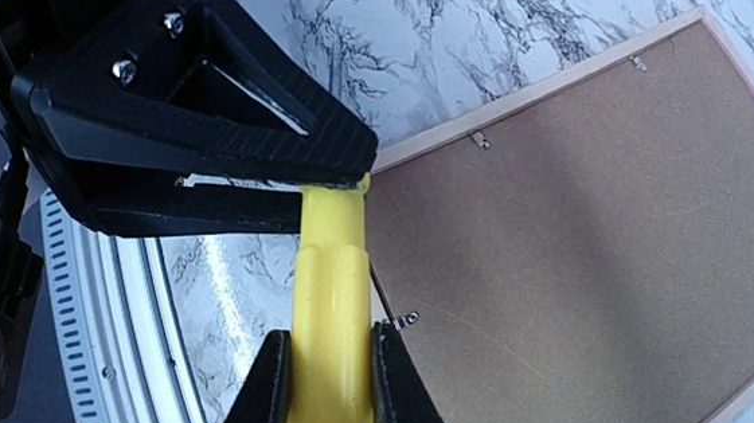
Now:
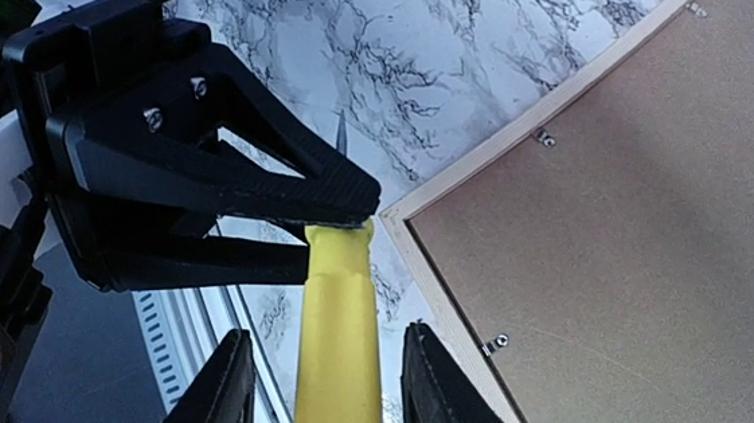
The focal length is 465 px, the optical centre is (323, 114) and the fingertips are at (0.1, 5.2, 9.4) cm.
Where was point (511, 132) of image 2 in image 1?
[450, 128]
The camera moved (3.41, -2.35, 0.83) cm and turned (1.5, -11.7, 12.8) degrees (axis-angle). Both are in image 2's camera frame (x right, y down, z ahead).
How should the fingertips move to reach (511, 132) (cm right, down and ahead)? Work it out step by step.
Match in image 1: (450, 128)
Lens distortion: too large to triangulate
Depth by eye ≈ 31.4 cm
Right of the camera ≈ 13.5 cm
Down from the camera ≈ 1.2 cm
From the fingertips = (right, down, depth) - fingertips = (13.5, 1.2, 31.4) - (0.1, 5.2, 9.4) = (13.4, -4.0, 22.0) cm
Between the fingers? no
